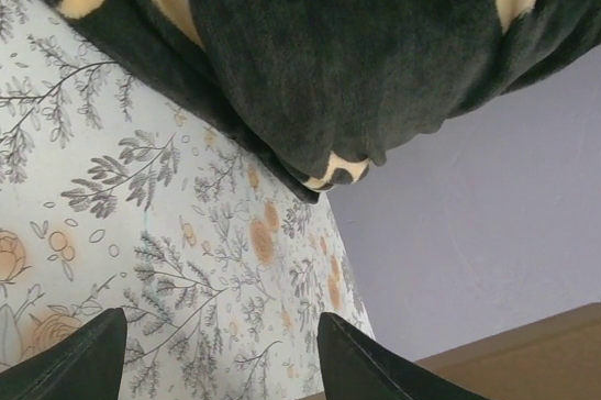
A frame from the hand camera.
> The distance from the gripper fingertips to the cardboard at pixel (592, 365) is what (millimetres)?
Approximately 98 millimeters.
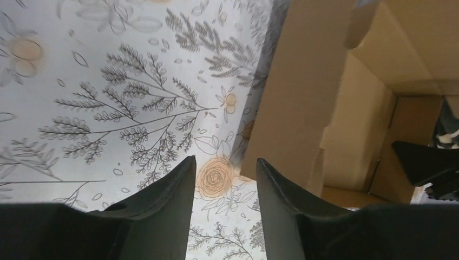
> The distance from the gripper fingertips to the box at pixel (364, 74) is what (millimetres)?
Approximately 283 millimeters.
